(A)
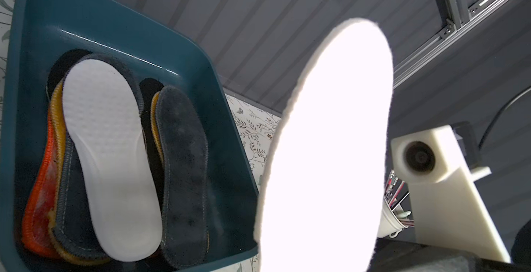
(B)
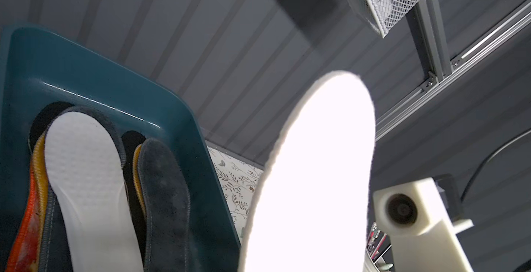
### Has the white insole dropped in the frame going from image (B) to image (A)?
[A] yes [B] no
B

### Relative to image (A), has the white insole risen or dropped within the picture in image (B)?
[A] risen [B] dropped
B

